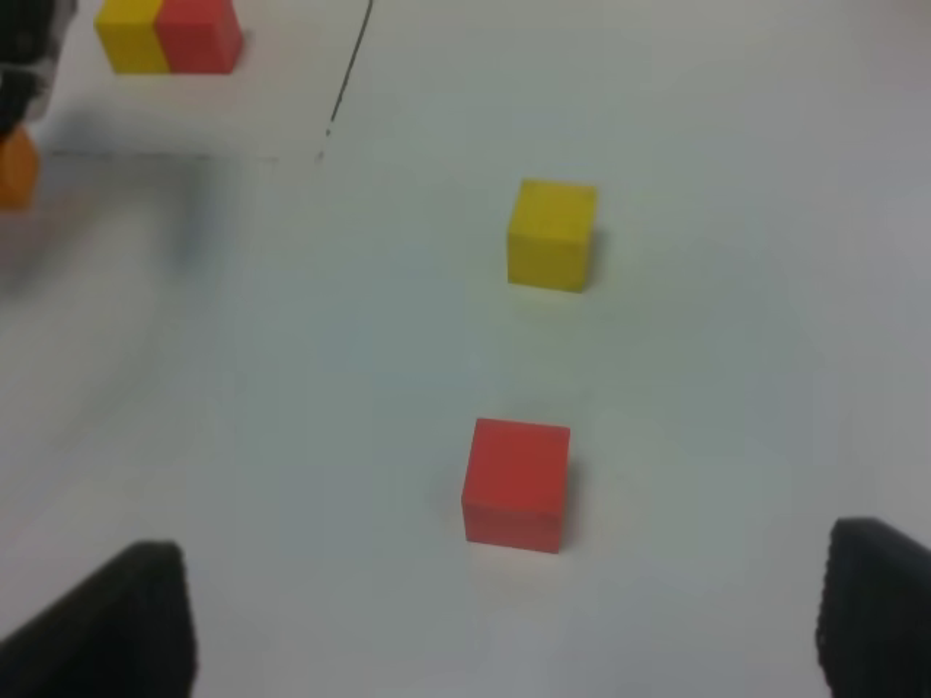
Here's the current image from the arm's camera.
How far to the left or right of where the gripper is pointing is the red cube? Right: 0.7 inches
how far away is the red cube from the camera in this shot 14.0 inches
